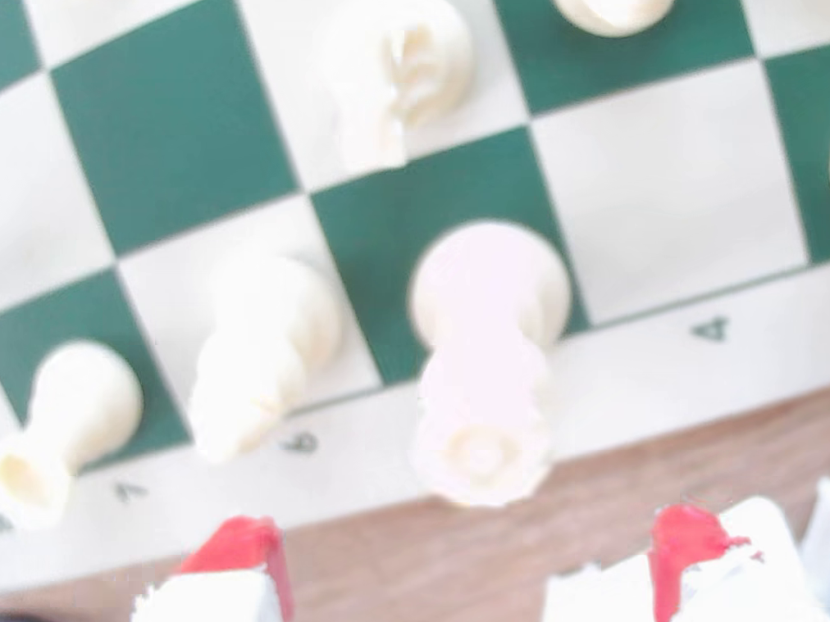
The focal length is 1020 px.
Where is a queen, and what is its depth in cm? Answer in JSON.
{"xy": [485, 383], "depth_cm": 12.7}
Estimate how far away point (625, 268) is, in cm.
16.6
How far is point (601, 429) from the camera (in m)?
0.177
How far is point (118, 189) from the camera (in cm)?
15.5
